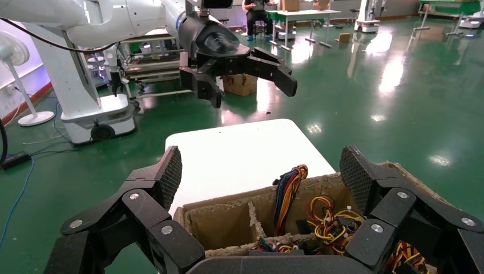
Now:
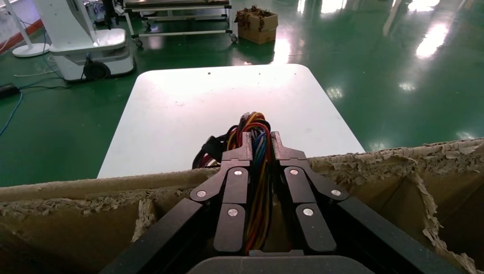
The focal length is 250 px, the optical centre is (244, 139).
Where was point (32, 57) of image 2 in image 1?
[38, 125]
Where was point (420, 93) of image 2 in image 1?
[386, 126]
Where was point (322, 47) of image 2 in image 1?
[298, 94]
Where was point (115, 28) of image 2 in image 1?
[117, 94]
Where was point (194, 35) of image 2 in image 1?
[185, 92]
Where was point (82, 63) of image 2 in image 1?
[90, 127]
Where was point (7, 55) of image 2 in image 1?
[12, 125]
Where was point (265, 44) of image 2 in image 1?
[248, 95]
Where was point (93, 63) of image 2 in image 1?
[100, 126]
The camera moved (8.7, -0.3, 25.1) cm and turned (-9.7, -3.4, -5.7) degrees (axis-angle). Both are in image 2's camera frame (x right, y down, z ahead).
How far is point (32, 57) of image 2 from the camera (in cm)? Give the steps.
Same point in image 1: (38, 125)
Lens distortion: small
Without the rotation = (38, 125) rotated by (9.7, 3.4, 5.7) degrees = (60, 64)
Disparity in x = 60 - 32 = 28 px
Pixels from centre = 60 - 244 = -184 px
Depth = (focal length * move right - pixels from centre * move ahead) / disparity = (250 * 8.7 - (-184) * 25.1) / 28 = (2175 - (-4618.4)) / 28 = 6793.4 / 28 = 242.6 cm
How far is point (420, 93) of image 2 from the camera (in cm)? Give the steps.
Same point in image 1: (386, 126)
Lens distortion: small
Without the rotation = (386, 126) rotated by (9.7, 3.4, 5.7) degrees = (412, 97)
Disparity in x = 412 - 420 = -8 px, too small to triangulate
Depth by eye: about 209.9 cm
